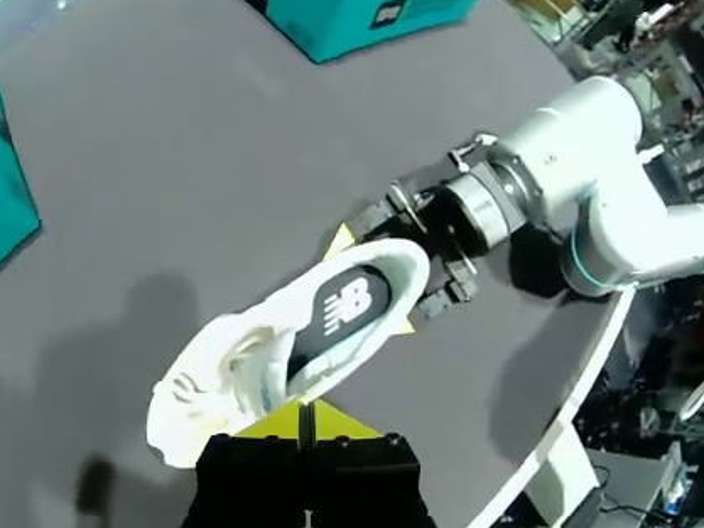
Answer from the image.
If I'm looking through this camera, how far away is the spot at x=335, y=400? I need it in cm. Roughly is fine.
35cm
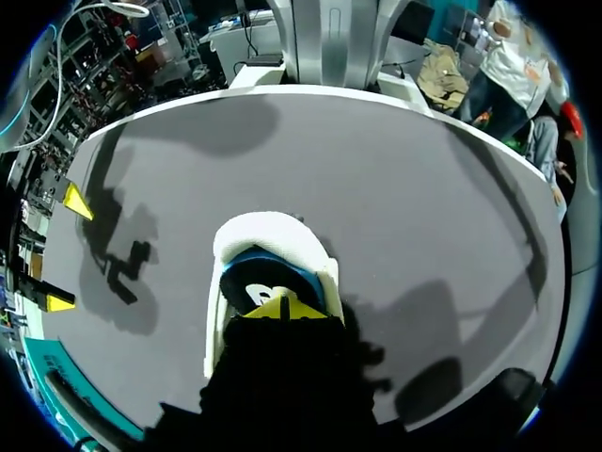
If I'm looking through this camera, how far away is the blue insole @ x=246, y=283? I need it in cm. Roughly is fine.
10cm
